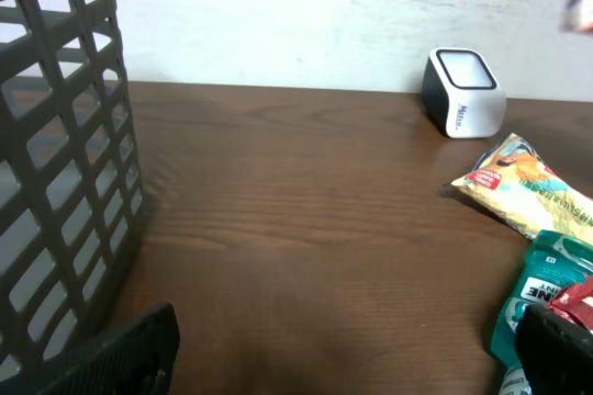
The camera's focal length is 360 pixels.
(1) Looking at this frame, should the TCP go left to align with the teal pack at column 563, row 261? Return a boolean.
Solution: false
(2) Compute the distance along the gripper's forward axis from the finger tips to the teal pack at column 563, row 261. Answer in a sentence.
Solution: In the gripper's forward direction, the gap from the tips to the teal pack at column 563, row 261 measures 15.4cm.
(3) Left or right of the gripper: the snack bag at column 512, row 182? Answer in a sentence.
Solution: For alignment with the snack bag at column 512, row 182, the direction of travel is right.
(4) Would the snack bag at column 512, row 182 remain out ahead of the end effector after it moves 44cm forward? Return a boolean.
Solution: false
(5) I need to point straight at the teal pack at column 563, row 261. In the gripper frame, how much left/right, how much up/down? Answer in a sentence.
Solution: In the gripper's own frame, pointing the fingers straight at the teal pack at column 563, row 261 calls for a shift of 17.1cm right and 9.3cm down.
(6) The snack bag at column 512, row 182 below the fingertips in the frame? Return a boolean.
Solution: False.
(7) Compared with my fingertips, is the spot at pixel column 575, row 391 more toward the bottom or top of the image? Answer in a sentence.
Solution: The spot at pixel column 575, row 391 is nearer the bottom of the image than the fingertips.
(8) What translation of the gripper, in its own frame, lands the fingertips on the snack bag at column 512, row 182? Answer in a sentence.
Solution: The TCP reaches the snack bag at column 512, row 182 after a tool-frame translation of 16.0cm right, 6.3cm down and 24.0cm forward.
